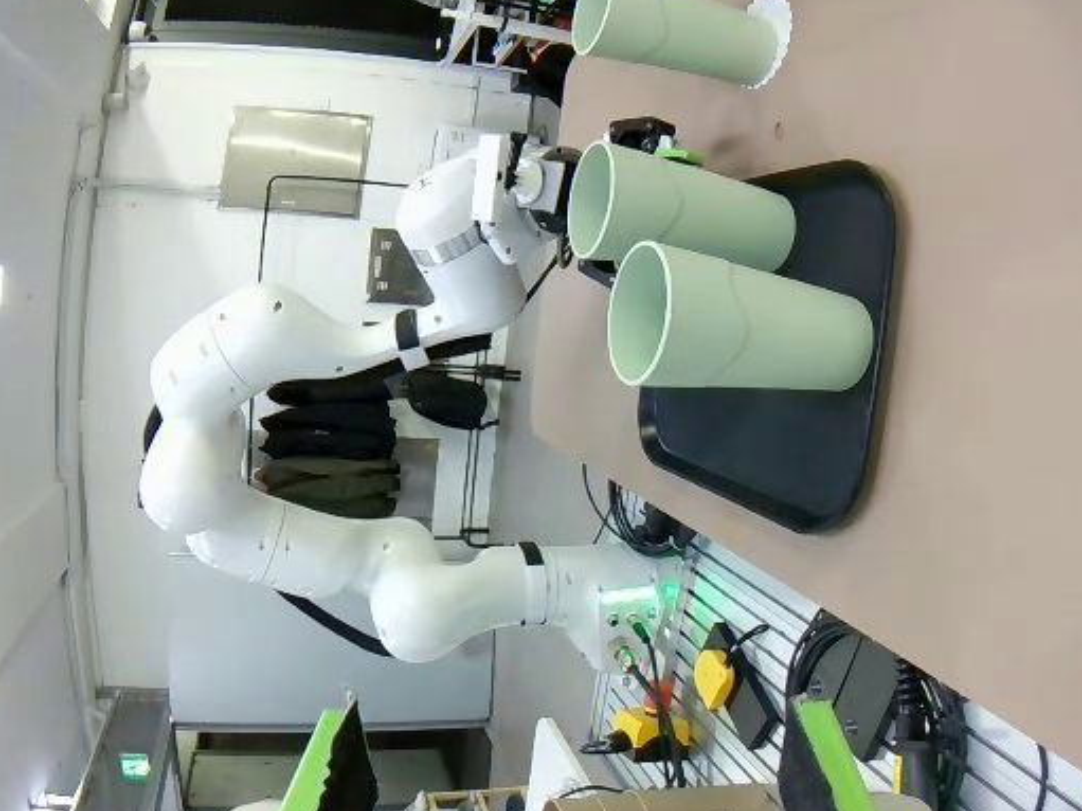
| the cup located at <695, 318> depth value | 0.414 meters. |
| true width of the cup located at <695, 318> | 0.072 meters. |
